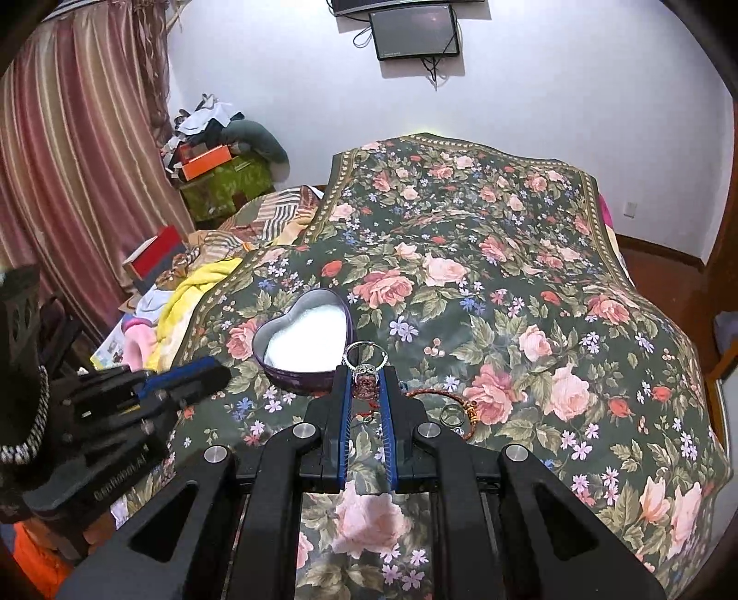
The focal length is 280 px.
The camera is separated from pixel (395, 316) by 274 mm.
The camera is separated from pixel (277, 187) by 1782 mm.
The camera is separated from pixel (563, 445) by 144 mm.
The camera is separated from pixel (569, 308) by 245 mm.
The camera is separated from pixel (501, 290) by 270 mm.
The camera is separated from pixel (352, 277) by 325 mm.
